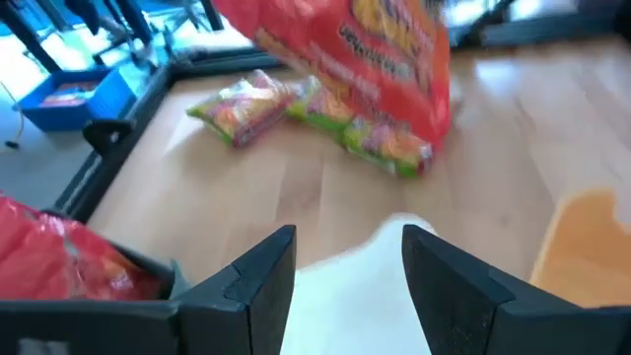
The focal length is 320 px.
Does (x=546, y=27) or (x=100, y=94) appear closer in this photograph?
(x=546, y=27)

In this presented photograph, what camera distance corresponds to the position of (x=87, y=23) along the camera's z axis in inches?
108.31

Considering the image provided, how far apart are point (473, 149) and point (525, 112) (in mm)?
95

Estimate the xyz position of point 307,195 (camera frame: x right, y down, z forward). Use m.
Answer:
(-0.013, 0.017, 0.362)

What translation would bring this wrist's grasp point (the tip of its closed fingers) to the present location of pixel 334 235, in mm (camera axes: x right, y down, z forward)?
(6, 36, 213)

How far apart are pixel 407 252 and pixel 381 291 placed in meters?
0.196

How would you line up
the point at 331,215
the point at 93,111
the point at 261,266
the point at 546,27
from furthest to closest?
the point at 93,111, the point at 546,27, the point at 331,215, the point at 261,266

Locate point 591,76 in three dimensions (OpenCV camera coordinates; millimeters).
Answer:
(359, -138, 416)

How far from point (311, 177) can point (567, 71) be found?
379 millimetres

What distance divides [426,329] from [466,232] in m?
0.242

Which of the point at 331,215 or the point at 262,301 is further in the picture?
the point at 331,215

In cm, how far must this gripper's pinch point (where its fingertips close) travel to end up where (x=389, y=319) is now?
18.6

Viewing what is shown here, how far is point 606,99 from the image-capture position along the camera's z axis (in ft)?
1.264

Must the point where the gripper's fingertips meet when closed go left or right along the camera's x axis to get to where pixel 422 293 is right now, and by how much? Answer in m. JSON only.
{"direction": "right", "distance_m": 0.019}

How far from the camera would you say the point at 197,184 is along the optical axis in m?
0.401

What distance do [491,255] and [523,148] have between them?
147 millimetres

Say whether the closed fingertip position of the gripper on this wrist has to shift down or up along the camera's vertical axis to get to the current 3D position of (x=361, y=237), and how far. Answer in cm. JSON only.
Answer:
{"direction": "down", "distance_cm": 3.7}

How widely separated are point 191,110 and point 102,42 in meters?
3.180

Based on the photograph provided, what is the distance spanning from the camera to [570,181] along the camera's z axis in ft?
1.048

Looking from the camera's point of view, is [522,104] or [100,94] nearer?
[522,104]

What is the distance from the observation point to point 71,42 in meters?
2.953

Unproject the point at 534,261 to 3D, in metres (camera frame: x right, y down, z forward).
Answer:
(0.187, 0.070, 0.274)

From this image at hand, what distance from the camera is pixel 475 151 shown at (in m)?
0.365

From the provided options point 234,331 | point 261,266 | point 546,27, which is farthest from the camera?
point 546,27

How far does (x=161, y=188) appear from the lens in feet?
1.335

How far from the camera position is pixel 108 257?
0.277m

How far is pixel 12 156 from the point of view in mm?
2008
